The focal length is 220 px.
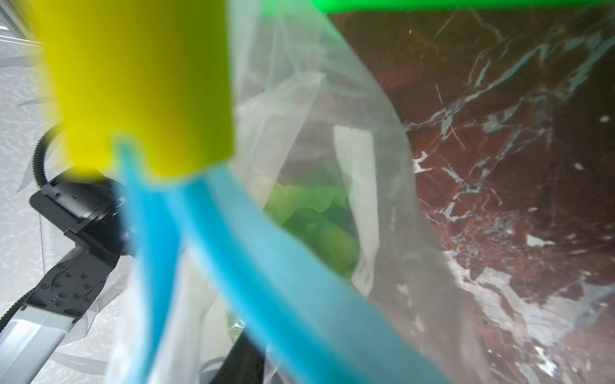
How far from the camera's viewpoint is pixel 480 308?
0.428ft

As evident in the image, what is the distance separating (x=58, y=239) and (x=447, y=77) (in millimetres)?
776

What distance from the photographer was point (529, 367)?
114 millimetres

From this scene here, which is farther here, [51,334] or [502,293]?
[51,334]

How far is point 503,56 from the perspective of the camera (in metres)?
0.11

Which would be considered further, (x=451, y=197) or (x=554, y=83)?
(x=451, y=197)

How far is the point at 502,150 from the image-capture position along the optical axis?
115 mm

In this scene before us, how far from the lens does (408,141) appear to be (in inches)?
6.19

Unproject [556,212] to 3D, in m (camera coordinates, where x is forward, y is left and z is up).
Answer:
(0.101, -0.120, -0.009)

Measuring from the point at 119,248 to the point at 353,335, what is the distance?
350 mm

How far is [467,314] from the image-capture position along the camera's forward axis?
13.6 centimetres

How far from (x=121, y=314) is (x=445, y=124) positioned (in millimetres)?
819

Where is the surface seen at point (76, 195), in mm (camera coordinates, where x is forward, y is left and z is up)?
(265, 276, -3)

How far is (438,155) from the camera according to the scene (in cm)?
14.2

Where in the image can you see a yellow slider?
[139, 83]

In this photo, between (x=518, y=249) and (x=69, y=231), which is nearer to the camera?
(x=518, y=249)

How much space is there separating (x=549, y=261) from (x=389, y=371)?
0.343 feet

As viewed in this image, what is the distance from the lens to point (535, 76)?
0.336ft
